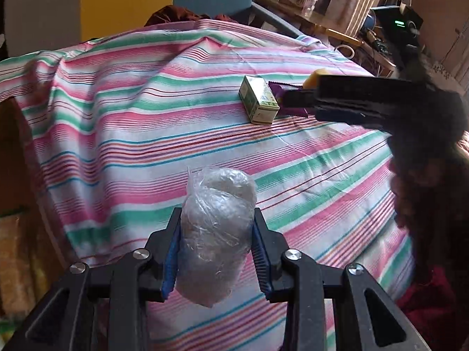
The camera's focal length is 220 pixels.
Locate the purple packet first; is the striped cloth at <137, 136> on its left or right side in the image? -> left
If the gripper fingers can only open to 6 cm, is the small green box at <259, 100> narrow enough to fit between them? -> yes
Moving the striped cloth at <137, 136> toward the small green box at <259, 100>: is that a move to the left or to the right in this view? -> right
